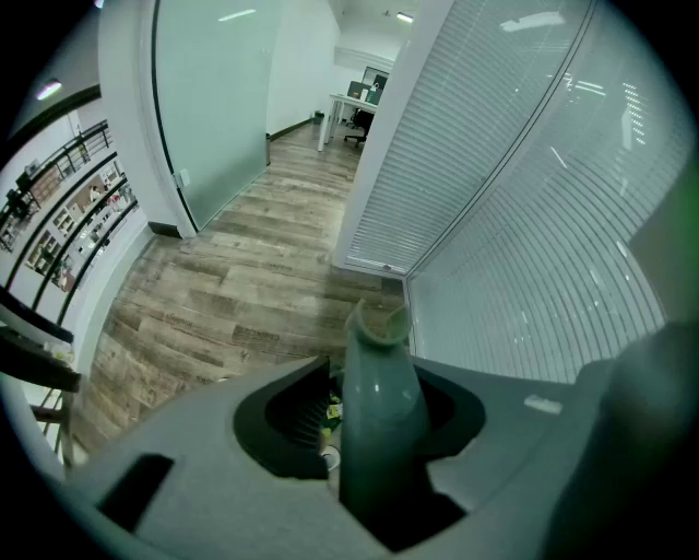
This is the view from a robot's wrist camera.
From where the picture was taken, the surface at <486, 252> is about 21.0 in away.
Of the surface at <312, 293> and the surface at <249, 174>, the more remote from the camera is the surface at <249, 174>.
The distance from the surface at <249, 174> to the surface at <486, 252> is 68.5 in.
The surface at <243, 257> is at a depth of 33.2 in.
